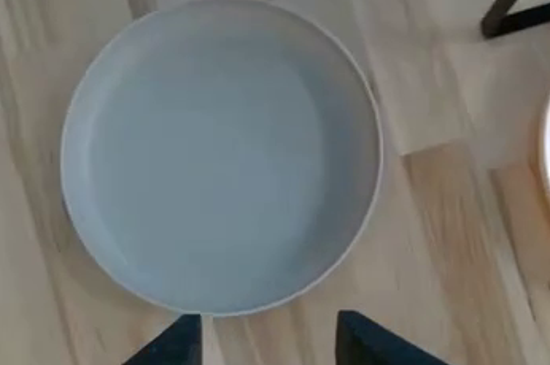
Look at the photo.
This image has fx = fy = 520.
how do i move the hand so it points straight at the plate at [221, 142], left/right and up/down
Left 1.1 cm, up 0.5 cm.
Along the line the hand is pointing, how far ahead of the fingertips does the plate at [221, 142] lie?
22.2 cm.
